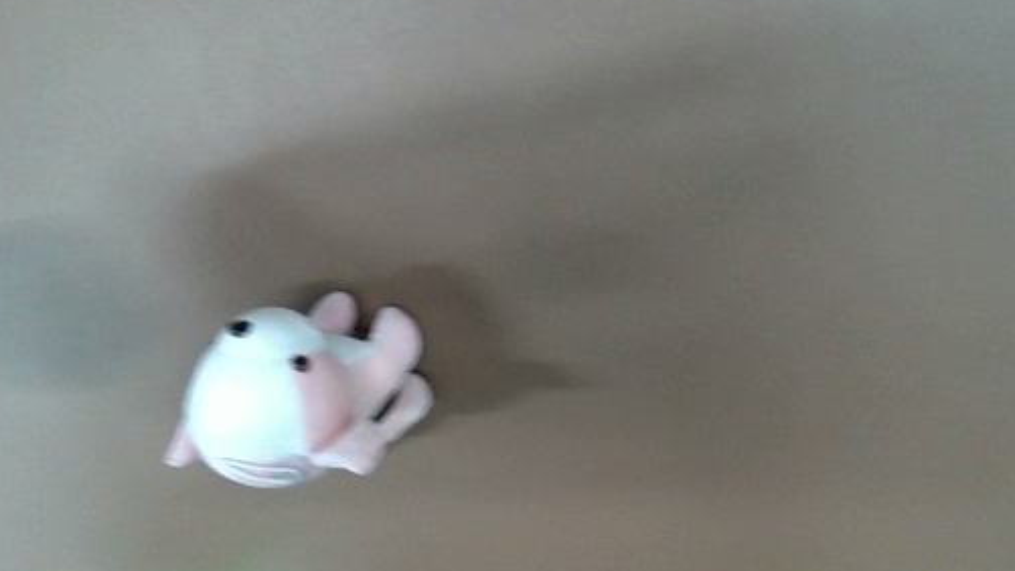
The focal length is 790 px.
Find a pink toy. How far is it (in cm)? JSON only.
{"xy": [294, 397], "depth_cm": 47.1}
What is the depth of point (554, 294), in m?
0.534
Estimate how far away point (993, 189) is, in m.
0.407
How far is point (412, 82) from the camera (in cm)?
51.0
